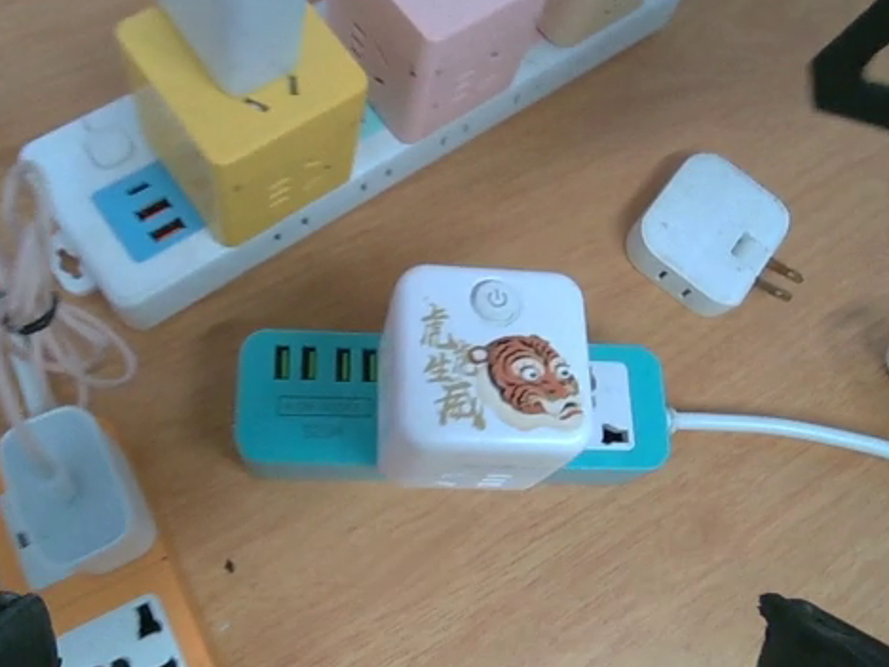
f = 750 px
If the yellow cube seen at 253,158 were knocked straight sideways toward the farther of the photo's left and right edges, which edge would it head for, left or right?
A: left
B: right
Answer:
B
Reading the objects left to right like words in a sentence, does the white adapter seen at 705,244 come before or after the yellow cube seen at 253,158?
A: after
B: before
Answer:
A
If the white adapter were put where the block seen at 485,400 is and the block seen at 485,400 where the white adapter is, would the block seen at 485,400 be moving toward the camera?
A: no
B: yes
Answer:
A
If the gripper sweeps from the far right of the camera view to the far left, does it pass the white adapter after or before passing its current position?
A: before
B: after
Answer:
A
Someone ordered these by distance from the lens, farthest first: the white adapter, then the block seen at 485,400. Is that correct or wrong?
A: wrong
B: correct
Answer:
B
